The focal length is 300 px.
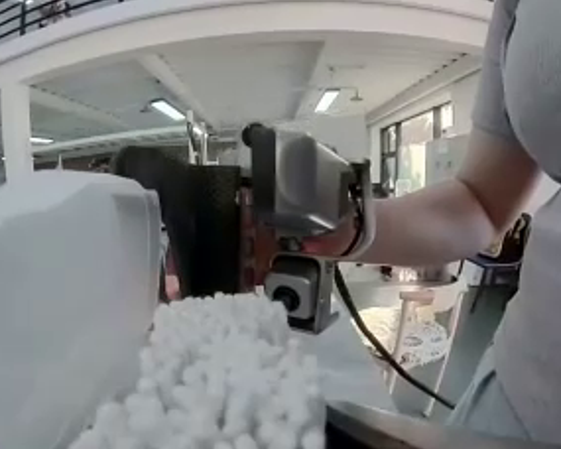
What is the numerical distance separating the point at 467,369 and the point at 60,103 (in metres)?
5.647

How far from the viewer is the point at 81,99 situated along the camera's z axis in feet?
13.175

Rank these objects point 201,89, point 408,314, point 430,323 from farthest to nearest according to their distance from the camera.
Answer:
point 201,89 > point 430,323 > point 408,314

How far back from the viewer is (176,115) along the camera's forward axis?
467.3 cm

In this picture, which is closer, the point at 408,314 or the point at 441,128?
the point at 408,314

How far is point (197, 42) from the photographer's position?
248.3cm

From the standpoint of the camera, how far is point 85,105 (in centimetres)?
427.7

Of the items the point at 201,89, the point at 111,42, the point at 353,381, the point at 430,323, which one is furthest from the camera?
the point at 201,89

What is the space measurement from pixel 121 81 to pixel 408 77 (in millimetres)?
4158

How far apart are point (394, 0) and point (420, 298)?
8.996ft

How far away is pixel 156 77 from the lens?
3740 millimetres

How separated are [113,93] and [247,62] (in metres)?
2.174

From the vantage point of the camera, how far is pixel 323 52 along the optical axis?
3035mm

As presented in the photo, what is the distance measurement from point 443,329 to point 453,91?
387.8 cm

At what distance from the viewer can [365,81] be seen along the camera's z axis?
4.489 meters

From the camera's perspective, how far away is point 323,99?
14.492ft

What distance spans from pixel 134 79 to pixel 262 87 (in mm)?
1955

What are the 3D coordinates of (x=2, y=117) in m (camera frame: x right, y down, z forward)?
(-2.975, -1.303, 2.370)

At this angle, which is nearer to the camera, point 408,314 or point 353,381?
point 353,381

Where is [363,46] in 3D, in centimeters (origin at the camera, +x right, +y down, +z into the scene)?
(100.6, -207.8, 328.5)

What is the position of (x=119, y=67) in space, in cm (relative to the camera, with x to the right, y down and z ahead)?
(-194.7, -204.2, 322.4)

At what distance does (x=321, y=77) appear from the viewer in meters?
4.165

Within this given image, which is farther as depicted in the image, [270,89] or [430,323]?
[270,89]
